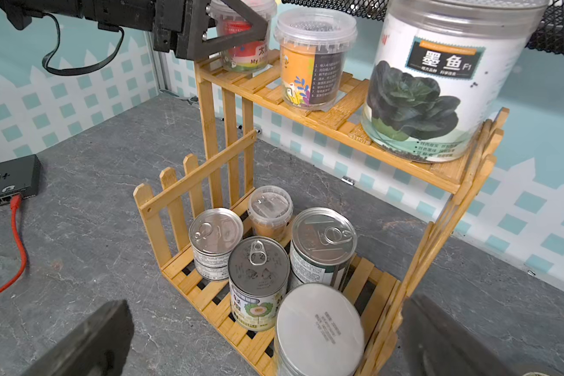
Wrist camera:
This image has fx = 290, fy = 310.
The real width of the small tub near [316, 34] is roughly 5 centimeters.
From the small tub near [316, 34] to the white-lidded jar near [459, 25] it is 9 centimeters.
